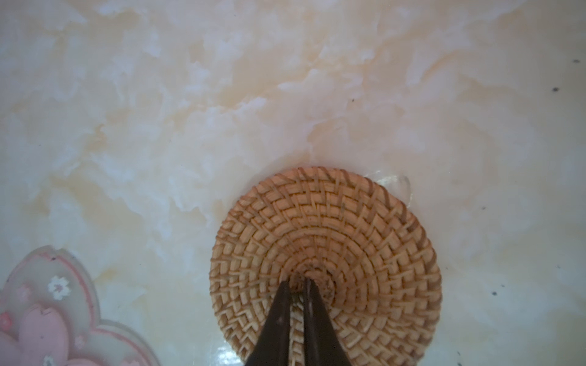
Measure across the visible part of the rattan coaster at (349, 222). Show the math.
Actual size ≈ 10.6 cm
Edge pixels: (211, 260), (440, 271)
Size in the image = √((440 − 211)² + (271 − 260)²) = 229 px
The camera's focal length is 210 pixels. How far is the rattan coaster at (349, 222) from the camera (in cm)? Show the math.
Depth = focal length × actual size / size in the image = 210 × 10.6 / 229 = 9.7 cm
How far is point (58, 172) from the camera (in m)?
0.119
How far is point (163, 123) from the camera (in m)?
0.109
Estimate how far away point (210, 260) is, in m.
0.105
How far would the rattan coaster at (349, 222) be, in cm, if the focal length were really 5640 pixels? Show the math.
Depth = focal length × actual size / size in the image = 5640 × 10.6 / 229 = 261.1 cm
